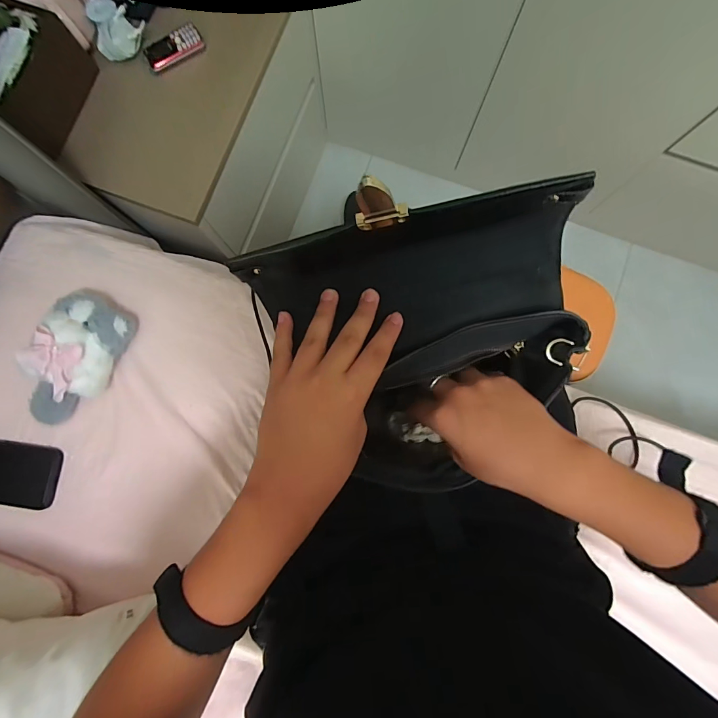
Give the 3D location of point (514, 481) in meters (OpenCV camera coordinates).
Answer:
(0.116, 0.091, 0.275)

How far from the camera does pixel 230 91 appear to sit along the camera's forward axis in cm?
66.6

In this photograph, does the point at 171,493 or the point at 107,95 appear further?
the point at 107,95

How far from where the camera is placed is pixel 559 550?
380 millimetres

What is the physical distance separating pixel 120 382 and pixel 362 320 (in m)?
0.403

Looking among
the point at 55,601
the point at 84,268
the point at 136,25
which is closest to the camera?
the point at 55,601

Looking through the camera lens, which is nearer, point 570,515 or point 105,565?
point 570,515

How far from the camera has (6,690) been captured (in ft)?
1.081

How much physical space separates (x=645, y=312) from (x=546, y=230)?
1.059 meters

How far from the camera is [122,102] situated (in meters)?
0.642

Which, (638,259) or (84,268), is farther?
(638,259)

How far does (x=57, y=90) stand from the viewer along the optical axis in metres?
0.594

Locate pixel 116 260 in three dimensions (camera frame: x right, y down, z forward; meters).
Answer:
(-0.351, -0.143, 0.535)

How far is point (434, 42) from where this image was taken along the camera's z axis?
846mm

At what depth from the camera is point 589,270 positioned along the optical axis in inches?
42.67

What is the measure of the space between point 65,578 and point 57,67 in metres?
0.755

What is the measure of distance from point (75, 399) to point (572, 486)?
0.590 m

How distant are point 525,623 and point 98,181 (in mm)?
875

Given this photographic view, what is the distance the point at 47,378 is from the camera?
18.33 inches

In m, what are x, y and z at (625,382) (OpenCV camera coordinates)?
(0.817, 0.073, 1.133)

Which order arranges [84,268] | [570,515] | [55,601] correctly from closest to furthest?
[570,515] → [55,601] → [84,268]

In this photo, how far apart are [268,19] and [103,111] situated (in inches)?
13.00

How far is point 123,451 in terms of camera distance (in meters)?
0.501
